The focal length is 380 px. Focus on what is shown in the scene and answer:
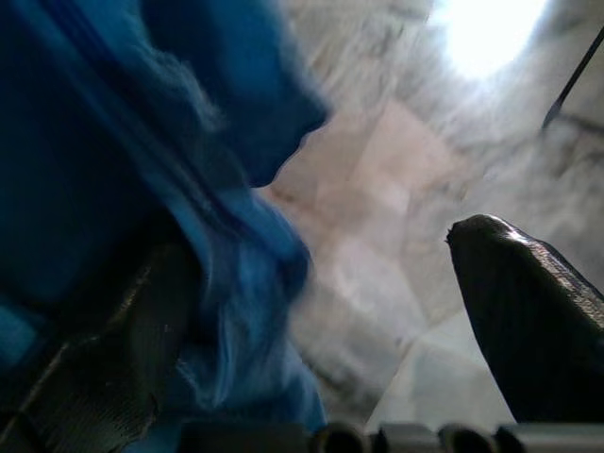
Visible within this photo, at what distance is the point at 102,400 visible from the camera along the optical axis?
60mm

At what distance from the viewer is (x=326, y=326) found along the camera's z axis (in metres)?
0.763

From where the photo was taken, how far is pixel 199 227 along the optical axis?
0.079m

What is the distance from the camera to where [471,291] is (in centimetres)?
9.1

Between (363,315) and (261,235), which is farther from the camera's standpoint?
(363,315)

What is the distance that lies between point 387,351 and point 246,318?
27.36 inches

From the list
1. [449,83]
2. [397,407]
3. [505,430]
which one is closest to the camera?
[505,430]

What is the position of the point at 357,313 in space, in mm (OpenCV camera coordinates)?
(112, 187, 773)

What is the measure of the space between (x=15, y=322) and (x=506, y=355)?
9.4 cm

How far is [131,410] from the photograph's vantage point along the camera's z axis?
0.216ft

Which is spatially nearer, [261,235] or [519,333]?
[519,333]

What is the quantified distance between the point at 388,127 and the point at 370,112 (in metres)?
0.080

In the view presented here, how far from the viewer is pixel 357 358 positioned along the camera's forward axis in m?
0.727

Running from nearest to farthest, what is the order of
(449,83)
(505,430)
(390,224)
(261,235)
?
(505,430), (261,235), (390,224), (449,83)

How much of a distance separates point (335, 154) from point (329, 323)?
46.3 centimetres

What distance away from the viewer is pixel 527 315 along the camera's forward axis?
69 millimetres

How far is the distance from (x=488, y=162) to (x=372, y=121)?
32.8 centimetres

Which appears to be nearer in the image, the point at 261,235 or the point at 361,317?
the point at 261,235

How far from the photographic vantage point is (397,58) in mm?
1264

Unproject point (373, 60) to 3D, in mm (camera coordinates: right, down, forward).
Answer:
(237, -525, 1263)

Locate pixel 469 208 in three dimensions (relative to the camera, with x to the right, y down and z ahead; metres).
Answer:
(0.398, -0.030, 0.909)

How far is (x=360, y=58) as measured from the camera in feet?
4.189

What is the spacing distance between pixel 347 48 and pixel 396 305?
0.929 meters
